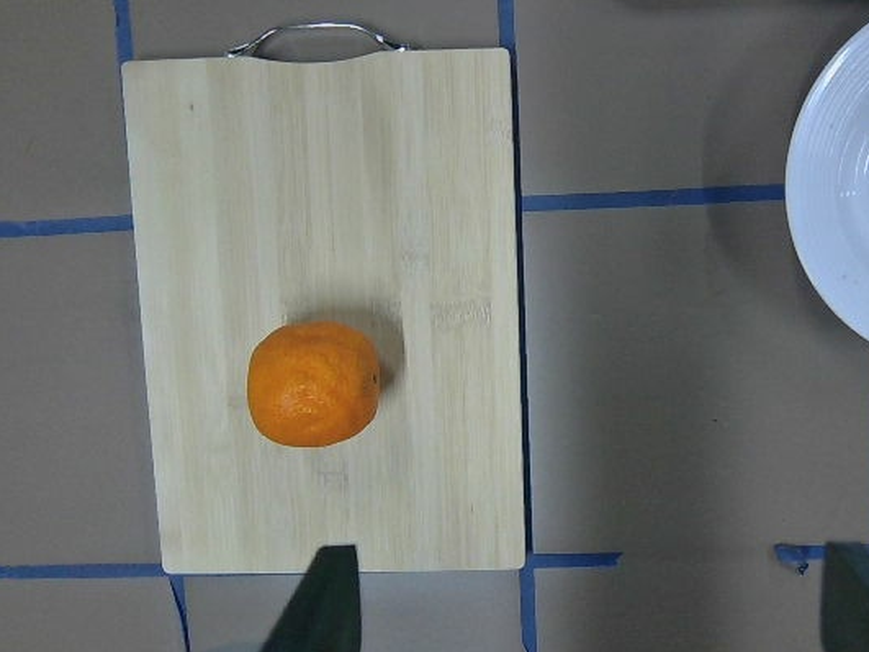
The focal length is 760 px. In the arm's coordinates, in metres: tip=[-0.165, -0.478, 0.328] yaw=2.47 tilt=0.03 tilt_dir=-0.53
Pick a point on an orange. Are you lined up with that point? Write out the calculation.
Orange: at (313, 385)
Where the gripper would land: (561, 323)
Error right in the picture ≈ -0.140 m
Error up in the picture ≈ -0.023 m
Picture right, in the arm's axes = (cos(yaw), sin(yaw)) = (cos(2.47), sin(2.47)) = (-0.783, 0.622)
Picture up, in the arm's axes = (-sin(yaw), cos(yaw)) = (-0.622, -0.783)
Move = error right × picture right + error up × picture up = -0.140 × (-0.783, 0.622) + (-0.023) × (-0.622, -0.783) = (0.124, -0.069) m
Target = tip + move = (-0.165, -0.478) + (0.124, -0.069) = (-0.041, -0.547) m
Length of the move = √(0.124² + (-0.069)²) = 0.142 m
Lined up (within 0.02 m)? 0.142 ≥ 0.02, so no
